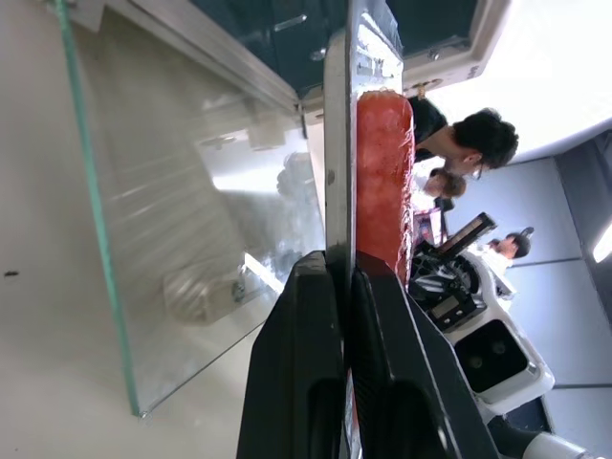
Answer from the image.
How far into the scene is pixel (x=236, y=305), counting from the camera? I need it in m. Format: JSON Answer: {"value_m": 0.189}
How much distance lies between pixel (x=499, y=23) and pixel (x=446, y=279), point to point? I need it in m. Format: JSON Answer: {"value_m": 0.188}
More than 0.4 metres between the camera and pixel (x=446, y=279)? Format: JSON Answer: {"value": false}
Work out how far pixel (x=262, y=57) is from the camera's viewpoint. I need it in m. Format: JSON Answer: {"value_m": 0.259}
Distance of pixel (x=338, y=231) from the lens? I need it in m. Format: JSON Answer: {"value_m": 0.082}
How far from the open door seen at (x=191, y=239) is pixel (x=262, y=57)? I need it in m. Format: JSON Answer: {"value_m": 0.157}
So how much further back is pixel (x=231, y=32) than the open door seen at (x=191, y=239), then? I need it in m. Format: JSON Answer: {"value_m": 0.060}
